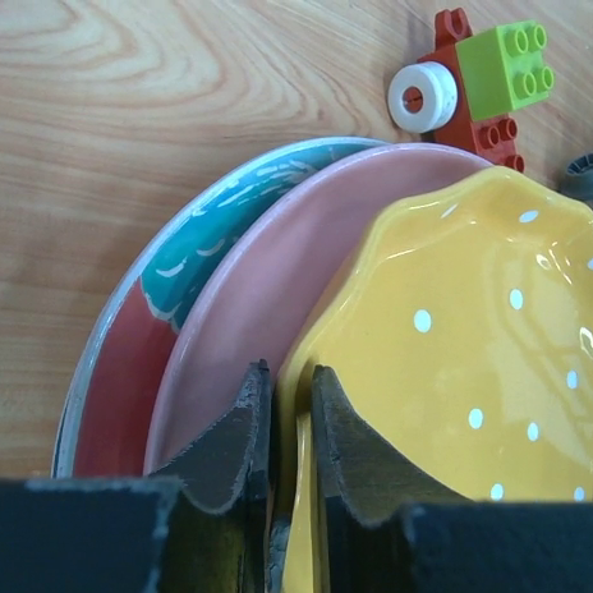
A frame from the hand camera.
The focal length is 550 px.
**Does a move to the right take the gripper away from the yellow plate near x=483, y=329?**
no

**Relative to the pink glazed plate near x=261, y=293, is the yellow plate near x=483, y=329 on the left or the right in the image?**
right

